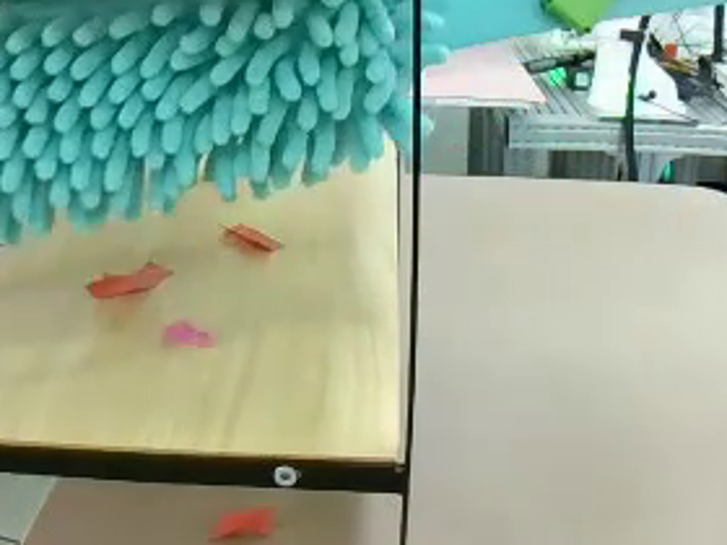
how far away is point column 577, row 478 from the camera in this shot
55.3cm
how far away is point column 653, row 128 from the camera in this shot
187.5cm
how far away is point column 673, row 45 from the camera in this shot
233.6cm
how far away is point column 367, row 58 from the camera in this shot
31.1cm
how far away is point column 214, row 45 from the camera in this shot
30.1cm
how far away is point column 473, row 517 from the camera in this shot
51.8cm
